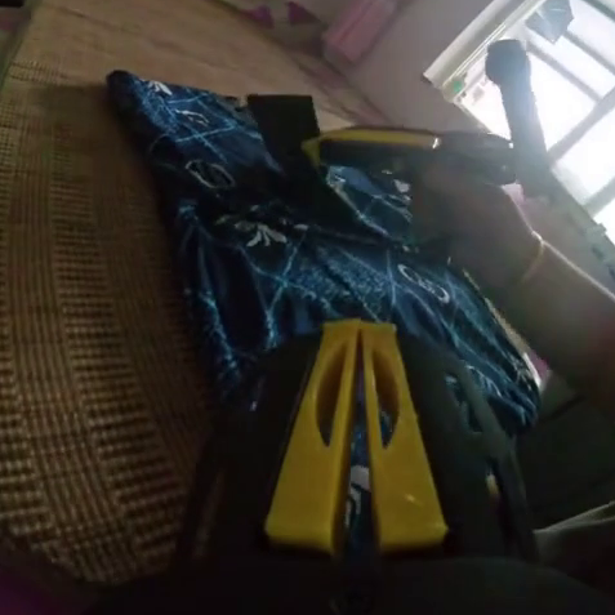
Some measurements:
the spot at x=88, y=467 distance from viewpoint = 0.18 meters
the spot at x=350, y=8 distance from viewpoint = 1.95 meters
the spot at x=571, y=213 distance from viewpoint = 1.48 meters
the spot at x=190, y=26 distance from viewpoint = 0.96 meters
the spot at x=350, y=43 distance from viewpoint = 2.07 meters
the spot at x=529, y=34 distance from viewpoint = 1.60 meters
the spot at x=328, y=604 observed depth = 0.04 meters
